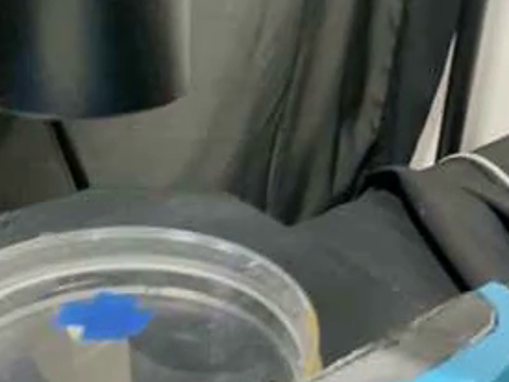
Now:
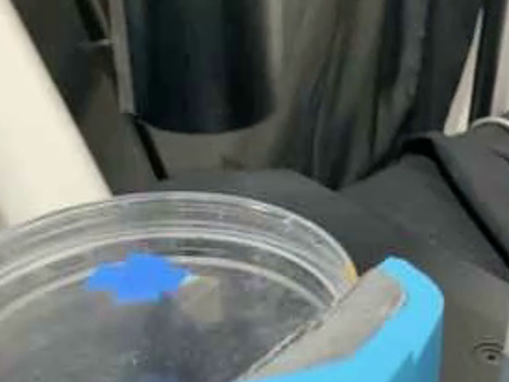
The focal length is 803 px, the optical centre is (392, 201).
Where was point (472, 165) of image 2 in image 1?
[442, 202]
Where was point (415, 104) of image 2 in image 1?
[380, 137]
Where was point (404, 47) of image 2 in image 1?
[369, 77]
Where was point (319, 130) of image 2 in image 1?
[274, 162]
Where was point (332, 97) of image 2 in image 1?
[289, 126]
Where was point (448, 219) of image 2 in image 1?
[413, 262]
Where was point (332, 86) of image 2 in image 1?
[290, 115]
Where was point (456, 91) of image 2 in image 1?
[423, 126]
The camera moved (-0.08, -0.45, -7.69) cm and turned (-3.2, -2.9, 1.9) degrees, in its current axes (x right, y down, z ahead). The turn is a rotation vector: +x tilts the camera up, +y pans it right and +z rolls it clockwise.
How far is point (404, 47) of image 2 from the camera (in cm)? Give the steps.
Same point in image 1: (369, 77)
Lens distortion: small
With the camera's turn undone = (369, 77) rotated by (3.2, 2.9, -1.9) degrees = (405, 31)
Shift in y = 31 − 47 = -16 px
Pixels from centre = 31 − 201 = -170 px
Depth = (focal length × move down − pixels from centre × move ahead) / shift = (803 × (-0.45) − (-170) × (-7.69)) / (-16) = (-361.35 − 1307.3) / (-16) = -1668.65 / (-16) = 104.3 cm
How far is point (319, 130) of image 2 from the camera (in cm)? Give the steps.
Same point in image 1: (274, 162)
Lens distortion: small
With the camera's turn undone = (274, 162) rotated by (3.2, 2.9, -1.9) degrees = (313, 121)
Shift in y = 121 − 130 = -9 px, too small to triangulate
Depth by eye ≈ 104.2 cm
